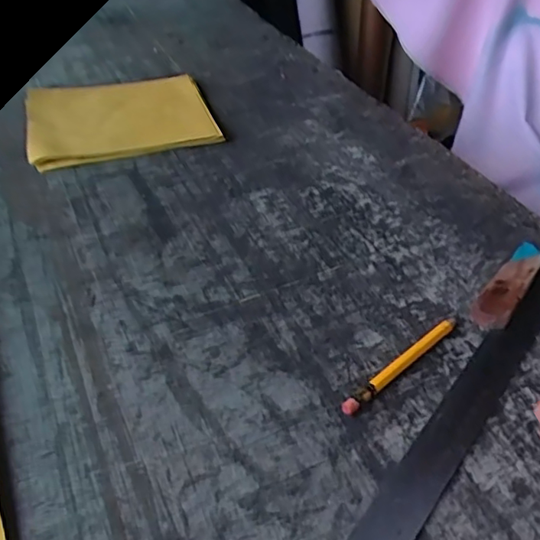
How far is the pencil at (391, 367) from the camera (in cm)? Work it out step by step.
Edges: (343, 413), (454, 318)
Actual size across the line of sight ≈ 10.1 cm
Size in the image = √((454 − 343)² + (413 − 318)²) = 146 px
Focal length ≈ 550 px
Distance from the camera = focal length × actual size ÷ size in the image = 550 × 10.1 ÷ 146 = 38.0 cm
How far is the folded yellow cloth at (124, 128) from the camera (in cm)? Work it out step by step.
Edges: (25, 132), (209, 109)
Actual size across the line of sight ≈ 22.3 cm
Size in the image = √((209 − 25)² + (132 − 109)²) = 185 px
Distance from the camera = focal length × actual size ÷ size in the image = 550 × 22.3 ÷ 185 = 66.3 cm
